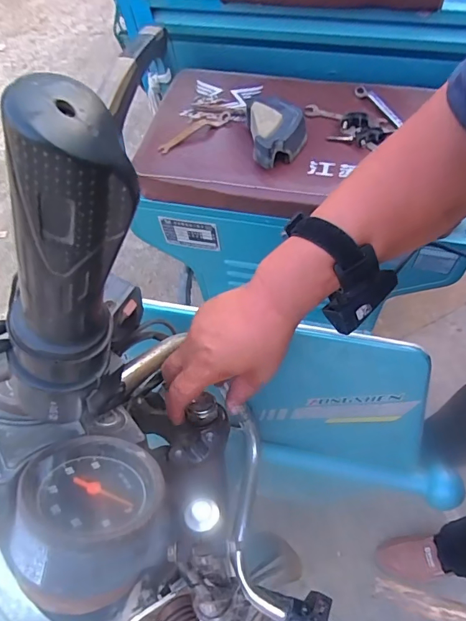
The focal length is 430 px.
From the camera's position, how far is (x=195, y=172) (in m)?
0.806

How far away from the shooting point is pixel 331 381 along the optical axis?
1.699 feet

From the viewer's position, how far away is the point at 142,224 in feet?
3.002

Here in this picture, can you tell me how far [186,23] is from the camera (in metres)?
0.937

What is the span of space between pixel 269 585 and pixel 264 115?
2.744ft

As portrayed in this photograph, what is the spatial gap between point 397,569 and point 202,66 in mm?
1229

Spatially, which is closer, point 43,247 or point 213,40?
point 43,247

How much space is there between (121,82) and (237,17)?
288 millimetres

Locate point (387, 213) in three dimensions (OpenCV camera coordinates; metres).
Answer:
(0.124, -0.071, 0.334)

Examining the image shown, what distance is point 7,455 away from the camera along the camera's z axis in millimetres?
294

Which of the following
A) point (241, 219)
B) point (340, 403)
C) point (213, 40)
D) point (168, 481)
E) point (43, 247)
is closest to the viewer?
point (43, 247)

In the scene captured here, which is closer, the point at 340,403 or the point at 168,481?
the point at 168,481

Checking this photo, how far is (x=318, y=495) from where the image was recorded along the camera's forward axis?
1014mm

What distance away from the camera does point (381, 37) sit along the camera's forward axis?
2.767 ft

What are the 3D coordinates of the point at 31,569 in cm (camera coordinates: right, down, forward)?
(-12.1, 16.2, 25.3)

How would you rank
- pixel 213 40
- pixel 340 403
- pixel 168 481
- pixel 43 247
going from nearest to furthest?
pixel 43 247, pixel 168 481, pixel 340 403, pixel 213 40

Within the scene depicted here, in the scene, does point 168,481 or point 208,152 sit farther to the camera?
point 208,152

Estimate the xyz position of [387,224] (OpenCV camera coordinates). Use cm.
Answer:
(12.6, -6.3, 33.8)

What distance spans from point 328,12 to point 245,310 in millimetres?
724

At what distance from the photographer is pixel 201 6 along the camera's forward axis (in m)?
0.905

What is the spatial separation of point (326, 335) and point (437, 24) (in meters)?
0.673

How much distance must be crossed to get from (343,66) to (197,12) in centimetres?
30.8

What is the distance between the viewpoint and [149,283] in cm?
145.9
